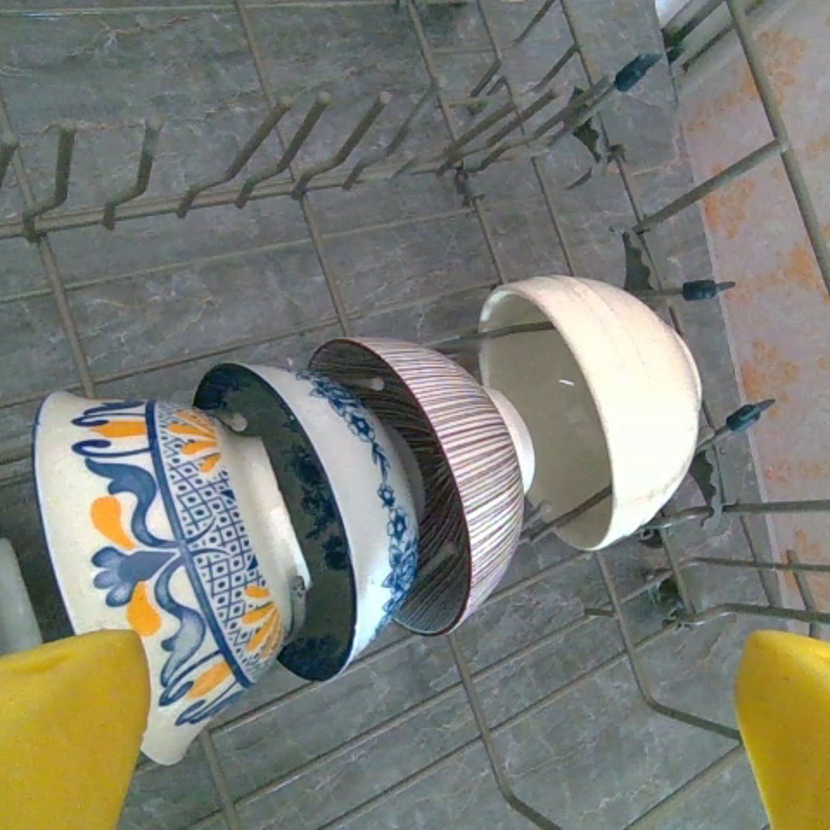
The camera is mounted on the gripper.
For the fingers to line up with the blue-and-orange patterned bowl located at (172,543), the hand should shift 3 inches to the left.
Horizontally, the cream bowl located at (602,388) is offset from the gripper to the right.
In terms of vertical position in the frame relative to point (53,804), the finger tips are further up.
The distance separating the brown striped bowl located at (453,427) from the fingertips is 5 inches.
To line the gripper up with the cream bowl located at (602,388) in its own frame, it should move 2 inches to the right and 1 inch down.
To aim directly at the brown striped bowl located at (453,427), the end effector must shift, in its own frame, down.
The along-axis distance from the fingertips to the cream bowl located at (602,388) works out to 6 inches.
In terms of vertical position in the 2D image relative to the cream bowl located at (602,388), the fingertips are further down.
